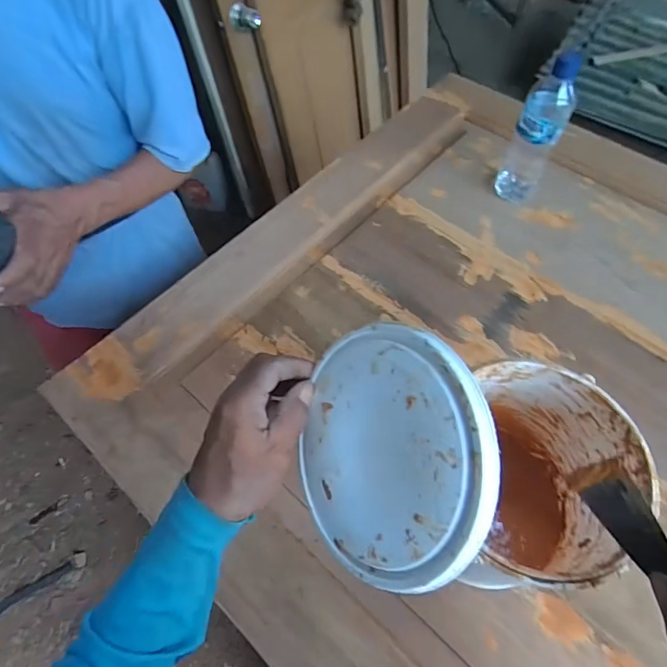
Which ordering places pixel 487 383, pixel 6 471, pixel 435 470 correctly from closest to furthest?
pixel 435 470
pixel 487 383
pixel 6 471

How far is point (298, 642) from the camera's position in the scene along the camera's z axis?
0.46 meters

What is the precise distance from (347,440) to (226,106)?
5.328ft

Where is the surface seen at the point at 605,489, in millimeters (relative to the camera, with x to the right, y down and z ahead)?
(187, 107, 304)

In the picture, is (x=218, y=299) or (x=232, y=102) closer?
(x=218, y=299)

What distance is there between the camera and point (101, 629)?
0.972 feet

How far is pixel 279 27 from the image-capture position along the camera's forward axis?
5.155ft

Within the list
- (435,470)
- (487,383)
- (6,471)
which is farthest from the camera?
(6,471)

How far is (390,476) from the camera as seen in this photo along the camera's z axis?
28.8 centimetres

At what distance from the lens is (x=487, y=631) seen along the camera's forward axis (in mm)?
463

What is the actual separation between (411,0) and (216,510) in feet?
6.74

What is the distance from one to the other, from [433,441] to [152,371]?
0.47 m

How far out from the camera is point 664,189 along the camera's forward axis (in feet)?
3.08

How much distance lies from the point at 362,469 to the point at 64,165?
592mm

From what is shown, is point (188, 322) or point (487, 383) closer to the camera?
point (487, 383)

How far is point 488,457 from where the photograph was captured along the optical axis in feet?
0.80

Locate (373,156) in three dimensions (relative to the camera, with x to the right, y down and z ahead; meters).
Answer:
(0.076, -0.338, 0.847)

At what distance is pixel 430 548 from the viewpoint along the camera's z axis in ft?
0.85

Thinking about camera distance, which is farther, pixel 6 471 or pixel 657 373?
pixel 6 471

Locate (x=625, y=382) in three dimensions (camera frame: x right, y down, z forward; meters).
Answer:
(0.397, 0.067, 0.602)

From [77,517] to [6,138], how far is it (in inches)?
46.74

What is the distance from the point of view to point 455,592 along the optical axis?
0.48m

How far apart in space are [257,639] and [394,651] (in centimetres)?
14.2
